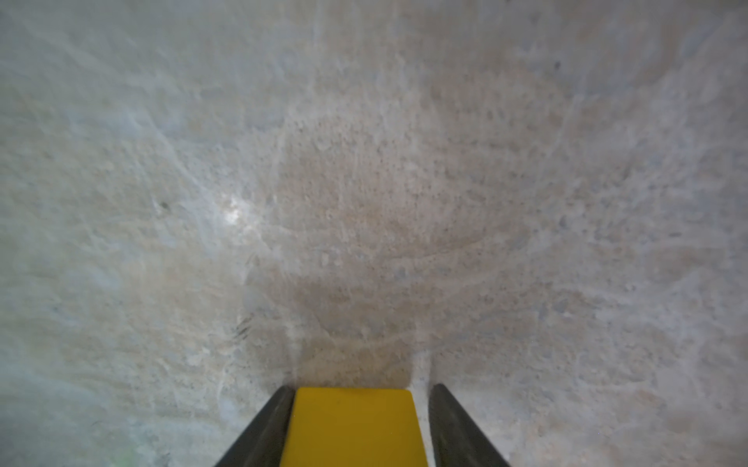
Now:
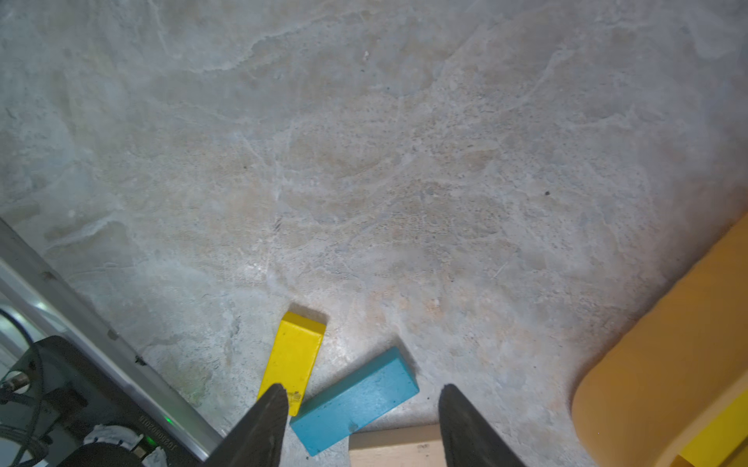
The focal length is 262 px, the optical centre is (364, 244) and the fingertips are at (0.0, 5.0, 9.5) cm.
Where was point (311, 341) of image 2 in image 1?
out of view
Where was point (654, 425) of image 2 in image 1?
out of view
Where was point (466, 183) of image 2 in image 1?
[632, 301]
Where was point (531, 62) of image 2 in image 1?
out of view
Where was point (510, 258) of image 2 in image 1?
[643, 415]
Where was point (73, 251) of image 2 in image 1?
out of view
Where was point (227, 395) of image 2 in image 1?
out of view
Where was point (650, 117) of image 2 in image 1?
out of view
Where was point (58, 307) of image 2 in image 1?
out of view
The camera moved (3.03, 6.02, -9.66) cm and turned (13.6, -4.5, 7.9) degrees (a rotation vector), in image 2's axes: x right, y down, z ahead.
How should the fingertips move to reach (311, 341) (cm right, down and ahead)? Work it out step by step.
Same point in image 1: out of view, so can't triangulate
Depth by eye ≈ 16.7 cm
Right of the camera ≈ -3.3 cm
Down from the camera ≈ 5.8 cm
Offset = (right, down, depth) − fingertips = (-3.3, 5.8, 16.7) − (0.0, 5.0, 9.5) = (-3.3, 0.8, 7.2) cm
Would the fingertips close on that exact spot? no
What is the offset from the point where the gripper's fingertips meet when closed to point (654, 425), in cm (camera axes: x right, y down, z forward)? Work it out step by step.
Same point in image 1: out of view, so can't triangulate
Depth by eye ≈ 13.0 cm
Right of the camera ≈ 14.5 cm
Down from the camera ≈ 8.4 cm
Offset = (right, down, depth) − fingertips = (14.5, 8.4, 13.0) − (0.0, 5.0, 9.5) = (14.5, 3.4, 3.5) cm
Would the fingertips close on that exact spot? no
